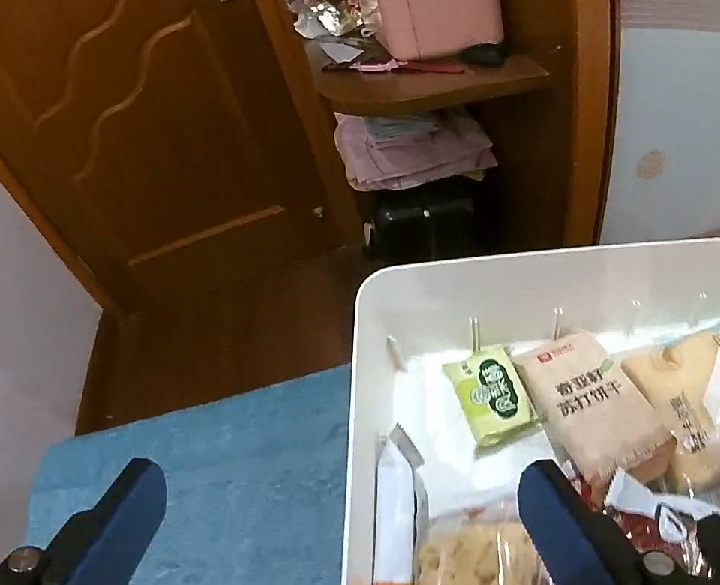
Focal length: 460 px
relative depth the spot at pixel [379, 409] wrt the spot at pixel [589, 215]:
-36.6 cm.
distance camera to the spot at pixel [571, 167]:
56.3 cm.
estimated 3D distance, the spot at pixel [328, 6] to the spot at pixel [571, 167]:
54.2 cm.
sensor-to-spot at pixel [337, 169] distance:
120.5 cm.
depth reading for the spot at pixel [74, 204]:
112.9 cm.
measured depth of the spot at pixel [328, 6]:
76.1 cm.
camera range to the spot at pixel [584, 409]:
24.0 cm.
